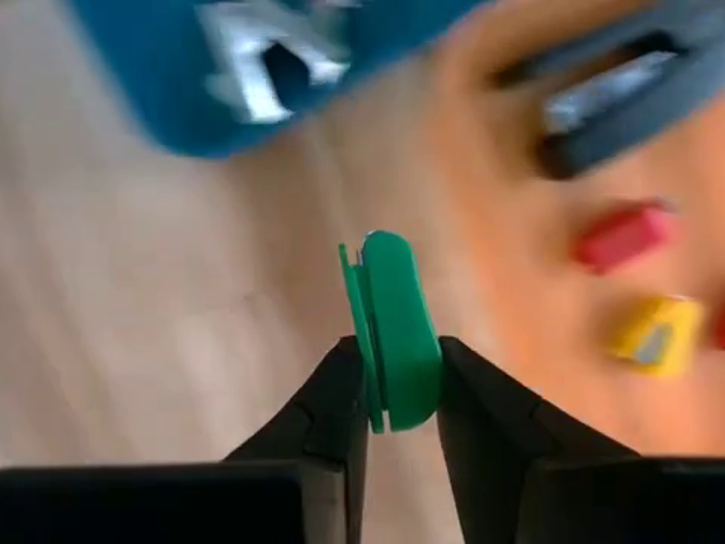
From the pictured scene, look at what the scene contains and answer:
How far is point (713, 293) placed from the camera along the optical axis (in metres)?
0.240

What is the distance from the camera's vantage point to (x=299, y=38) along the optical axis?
182 millimetres

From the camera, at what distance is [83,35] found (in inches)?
7.49

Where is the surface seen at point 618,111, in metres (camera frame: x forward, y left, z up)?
(0.194, -0.102, 0.064)

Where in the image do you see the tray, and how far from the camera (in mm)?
(713,377), 246 mm

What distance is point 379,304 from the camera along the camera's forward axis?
0.099 m

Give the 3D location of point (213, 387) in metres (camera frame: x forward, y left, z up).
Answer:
(0.214, 0.065, -0.051)

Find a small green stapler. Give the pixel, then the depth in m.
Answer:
(390, 336), 0.097 m

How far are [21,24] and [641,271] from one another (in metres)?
0.286

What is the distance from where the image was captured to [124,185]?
0.199 m

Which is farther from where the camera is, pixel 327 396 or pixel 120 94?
pixel 120 94

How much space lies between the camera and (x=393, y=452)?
22.9 centimetres

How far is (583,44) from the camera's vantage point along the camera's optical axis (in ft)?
0.655

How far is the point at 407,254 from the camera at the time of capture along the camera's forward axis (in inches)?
4.07

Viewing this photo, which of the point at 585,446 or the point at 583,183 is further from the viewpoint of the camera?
the point at 583,183

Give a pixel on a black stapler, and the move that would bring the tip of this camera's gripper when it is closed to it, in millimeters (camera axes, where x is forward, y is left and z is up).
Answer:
[638, 98], offset (84, -99, 87)

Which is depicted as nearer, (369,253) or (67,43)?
(369,253)

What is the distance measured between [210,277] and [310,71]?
0.306ft

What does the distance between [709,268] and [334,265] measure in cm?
18.3

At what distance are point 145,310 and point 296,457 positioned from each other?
0.169 meters
